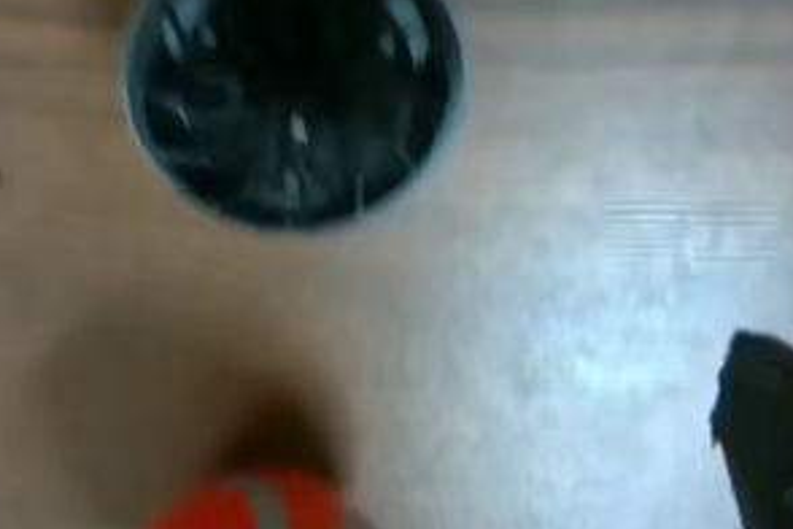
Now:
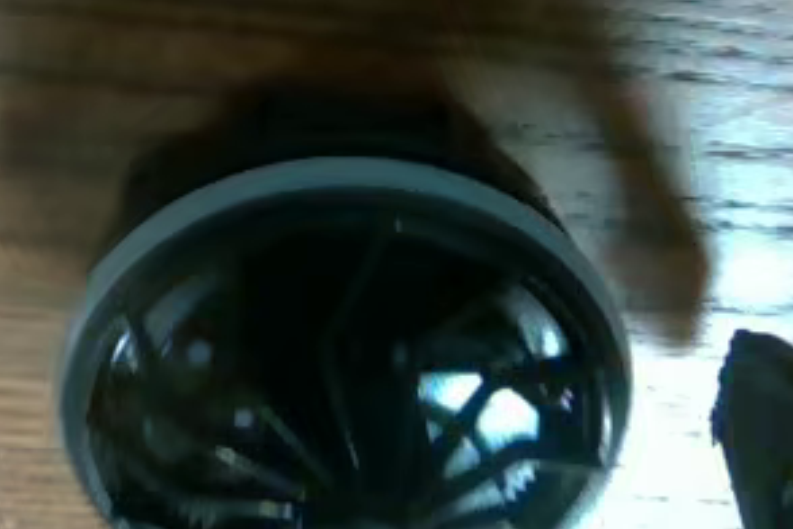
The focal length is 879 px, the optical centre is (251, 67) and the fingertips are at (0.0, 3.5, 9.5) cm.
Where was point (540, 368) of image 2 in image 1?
[405, 36]
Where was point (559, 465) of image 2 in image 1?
[425, 97]
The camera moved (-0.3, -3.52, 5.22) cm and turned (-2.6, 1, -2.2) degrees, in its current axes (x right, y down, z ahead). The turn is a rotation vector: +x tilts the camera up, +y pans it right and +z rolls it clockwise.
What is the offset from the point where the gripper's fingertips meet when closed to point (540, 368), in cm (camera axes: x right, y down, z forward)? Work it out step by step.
Match in image 1: (405, 36)
Lens distortion: small
With the camera's turn undone = (405, 36) rotated by (2.6, -1, 2.2) degrees = (391, 2)
Parallax in y = 2 - 368 = -366 px
Pixels from centre = 2 - 67 = -65 px
Depth = (focal length * move down - pixels from centre * move ahead) / parallax = (879 * (-3.52) - (-65) * 5.22) / (-366) = (-3094.08 - (-339.3)) / (-366) = -2754.78 / (-366) = 7.5 cm
Right of the camera = (x - centre x) * depth / focal length = (540 - 251) * 7.5 / 879 = 2.5 cm
Down from the camera = (y - centre y) * depth / focal length = (368 - 67) * 7.5 / 879 = 2.6 cm
From the fingertips = (right, down, depth) - fingertips = (2.5, 2.6, 7.5) - (0.0, 3.5, 9.5) = (2.5, -0.9, -2.0) cm
If I closed now, would that point be between the fingertips? maybe
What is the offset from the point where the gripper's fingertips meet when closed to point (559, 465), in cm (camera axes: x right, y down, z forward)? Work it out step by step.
Match in image 1: (425, 97)
Lens distortion: small
With the camera's turn undone = (425, 97) rotated by (2.6, -1, 2.2) degrees = (408, 63)
Parallax in y = 63 - 465 = -402 px
Pixels from centre = 63 - 67 = -4 px
Depth = (focal length * move down - pixels from centre * move ahead) / parallax = (879 * (-3.52) - (-4) * 5.22) / (-402) = (-3094.08 - (-20.88)) / (-402) = -3073.2 / (-402) = 7.6 cm
Right of the camera = (x - centre x) * depth / focal length = (559 - 251) * 7.6 / 879 = 2.7 cm
Down from the camera = (y - centre y) * depth / focal length = (465 - 67) * 7.6 / 879 = 3.4 cm
From the fingertips = (right, down, depth) - fingertips = (2.7, 3.4, 7.6) - (0.0, 3.5, 9.5) = (2.7, -0.1, -1.9) cm
If I closed now, would that point be between the fingertips? maybe
